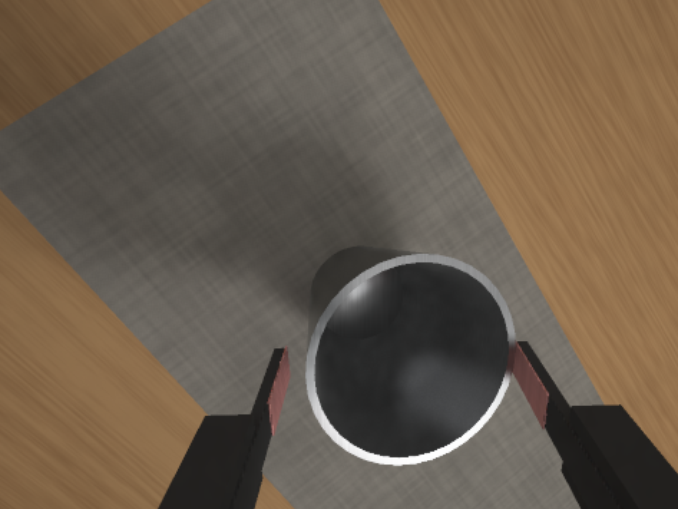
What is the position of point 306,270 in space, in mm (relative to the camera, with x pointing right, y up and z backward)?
(-17, -9, -232)

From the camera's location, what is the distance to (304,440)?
0.250 metres

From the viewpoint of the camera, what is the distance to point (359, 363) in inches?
8.50

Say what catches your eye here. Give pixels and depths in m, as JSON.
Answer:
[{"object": "cup", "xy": [404, 353], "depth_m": 0.217}]

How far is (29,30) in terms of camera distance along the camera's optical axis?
0.191m

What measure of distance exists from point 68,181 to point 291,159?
0.342 feet

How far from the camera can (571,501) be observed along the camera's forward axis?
0.977ft

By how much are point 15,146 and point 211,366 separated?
0.138 m

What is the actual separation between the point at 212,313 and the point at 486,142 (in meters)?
0.180

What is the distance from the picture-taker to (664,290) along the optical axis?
281mm

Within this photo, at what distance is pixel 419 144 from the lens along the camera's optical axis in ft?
0.757

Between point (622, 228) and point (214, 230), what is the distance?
25.5 cm

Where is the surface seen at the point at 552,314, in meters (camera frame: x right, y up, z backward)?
(0.139, -0.039, -0.267)

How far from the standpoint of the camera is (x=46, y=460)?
0.226 meters

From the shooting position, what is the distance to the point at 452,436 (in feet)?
0.533
